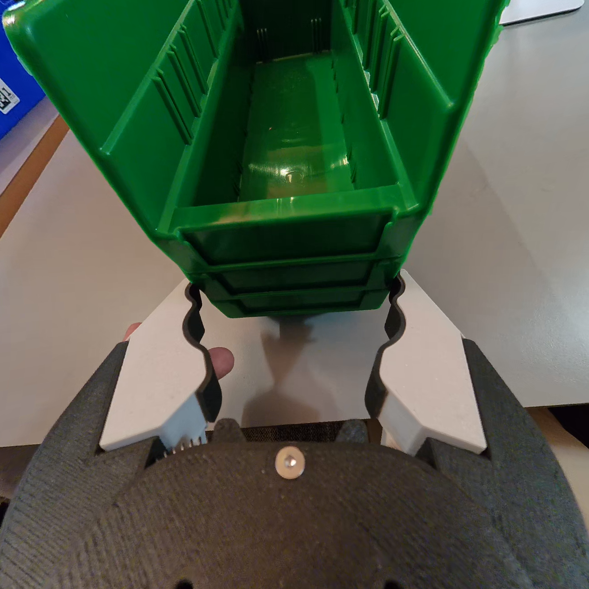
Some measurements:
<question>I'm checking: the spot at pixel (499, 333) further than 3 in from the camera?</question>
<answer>yes</answer>
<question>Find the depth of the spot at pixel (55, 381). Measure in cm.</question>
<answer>18 cm</answer>
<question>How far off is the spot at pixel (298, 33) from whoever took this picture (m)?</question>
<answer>0.25 m</answer>
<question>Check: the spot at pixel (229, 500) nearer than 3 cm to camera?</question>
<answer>no</answer>
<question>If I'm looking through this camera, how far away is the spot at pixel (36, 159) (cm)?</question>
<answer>33 cm</answer>
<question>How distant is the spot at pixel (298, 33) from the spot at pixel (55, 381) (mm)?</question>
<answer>379 mm</answer>
